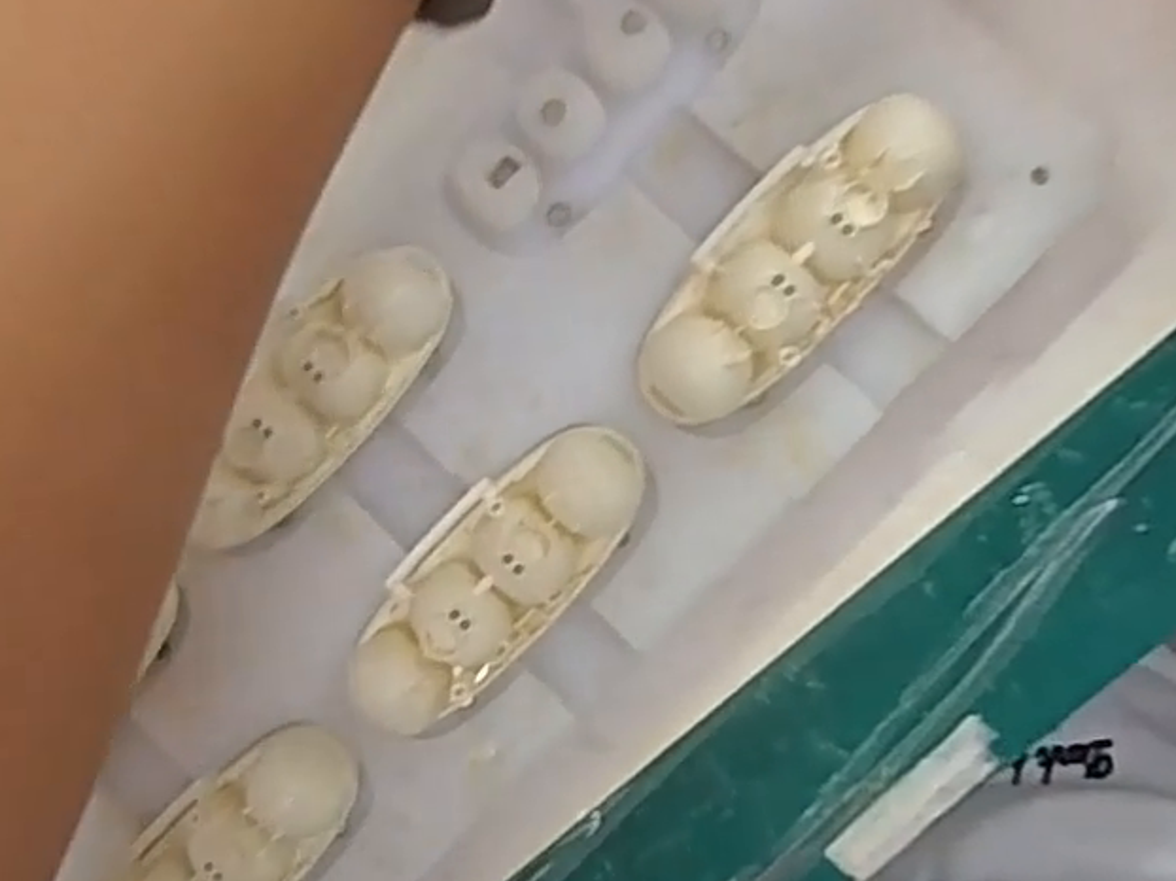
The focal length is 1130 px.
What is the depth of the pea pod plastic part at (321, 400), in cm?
19.6
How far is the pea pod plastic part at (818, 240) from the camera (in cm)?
18.6
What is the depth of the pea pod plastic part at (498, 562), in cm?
19.3
